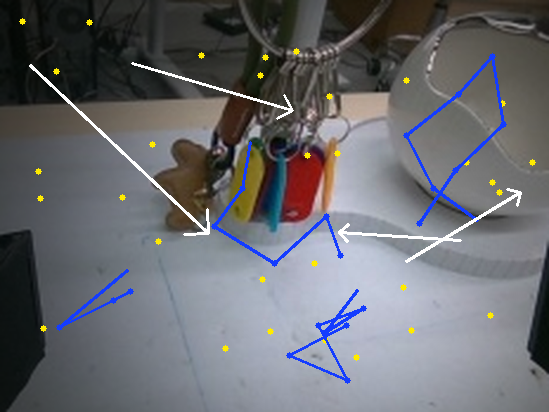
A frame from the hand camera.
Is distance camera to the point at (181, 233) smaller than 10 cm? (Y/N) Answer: N
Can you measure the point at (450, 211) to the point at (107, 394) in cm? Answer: 24.0
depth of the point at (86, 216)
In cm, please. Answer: 29.7
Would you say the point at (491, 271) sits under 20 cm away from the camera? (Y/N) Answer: N
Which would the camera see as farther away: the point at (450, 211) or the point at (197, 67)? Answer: point at (197, 67)
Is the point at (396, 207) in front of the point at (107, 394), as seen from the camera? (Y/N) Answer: N
